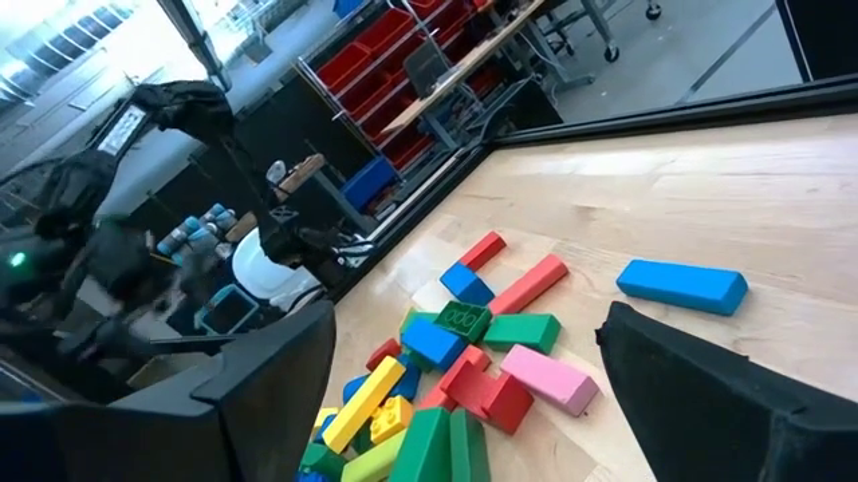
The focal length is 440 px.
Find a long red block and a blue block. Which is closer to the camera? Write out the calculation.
Long red block: at (550, 269), depth ≈ 38.0 cm
Blue block: at (707, 289), depth ≈ 25.3 cm
Compare the depths: 25.3 < 38.0
Closer to the camera: blue block
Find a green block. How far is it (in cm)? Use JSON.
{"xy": [531, 330], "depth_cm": 33.2}
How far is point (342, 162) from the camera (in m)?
4.472
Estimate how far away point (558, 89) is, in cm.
388.0
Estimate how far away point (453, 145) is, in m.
3.568
